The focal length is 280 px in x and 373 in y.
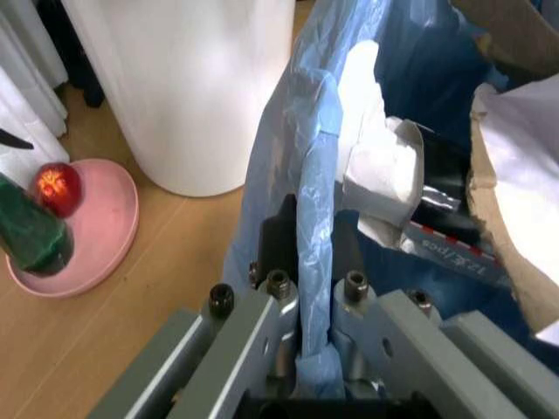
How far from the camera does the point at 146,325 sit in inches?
17.94

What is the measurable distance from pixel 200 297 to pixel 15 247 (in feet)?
0.907

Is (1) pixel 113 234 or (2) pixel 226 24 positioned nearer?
(2) pixel 226 24

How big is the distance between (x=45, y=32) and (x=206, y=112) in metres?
0.453

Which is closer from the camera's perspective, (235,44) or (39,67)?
(235,44)

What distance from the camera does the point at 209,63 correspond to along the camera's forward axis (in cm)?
37.4

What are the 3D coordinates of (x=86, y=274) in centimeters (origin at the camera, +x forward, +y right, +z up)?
(47.3, -32.5, -8.3)

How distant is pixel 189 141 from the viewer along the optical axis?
46.0 cm

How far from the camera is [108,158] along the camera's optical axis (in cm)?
58.7

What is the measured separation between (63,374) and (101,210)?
0.213 m

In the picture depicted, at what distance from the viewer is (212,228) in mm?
535

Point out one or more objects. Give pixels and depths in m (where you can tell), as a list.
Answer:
- trash bin [289,175]
- floor [130,305]: 0.467 m

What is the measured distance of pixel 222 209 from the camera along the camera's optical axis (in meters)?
0.554

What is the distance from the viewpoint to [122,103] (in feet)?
1.436

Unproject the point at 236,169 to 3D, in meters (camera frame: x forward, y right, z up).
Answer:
(0.532, -0.077, 0.056)

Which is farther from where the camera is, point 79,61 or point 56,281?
point 79,61

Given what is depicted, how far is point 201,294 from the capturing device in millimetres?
482

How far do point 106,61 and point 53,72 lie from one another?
0.354 metres
